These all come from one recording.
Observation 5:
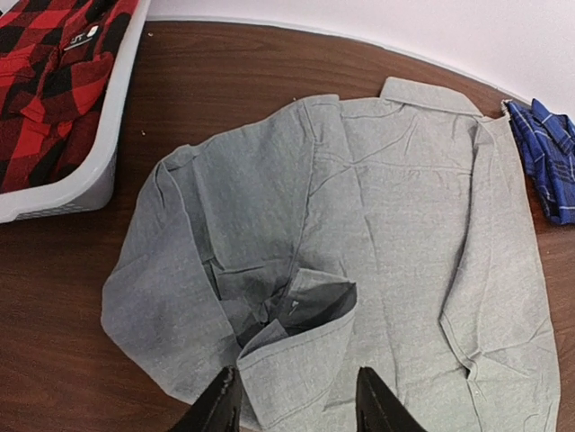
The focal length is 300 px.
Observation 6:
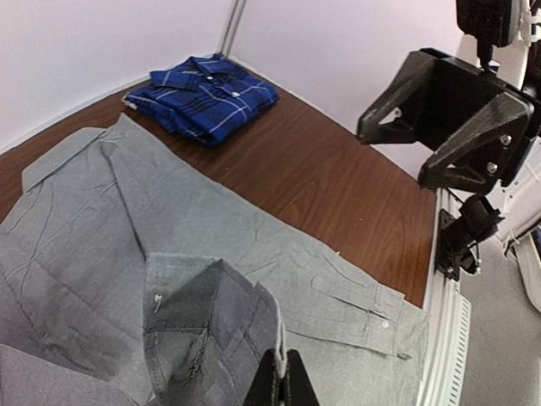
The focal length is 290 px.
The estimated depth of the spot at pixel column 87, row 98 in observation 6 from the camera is 47.4 cm.
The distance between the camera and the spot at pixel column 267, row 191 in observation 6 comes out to 46.7 cm.
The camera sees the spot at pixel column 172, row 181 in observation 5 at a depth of 18.6 cm.
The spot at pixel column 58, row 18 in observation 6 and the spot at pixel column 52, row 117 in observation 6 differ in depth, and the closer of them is the spot at pixel column 58, row 18 in observation 6.
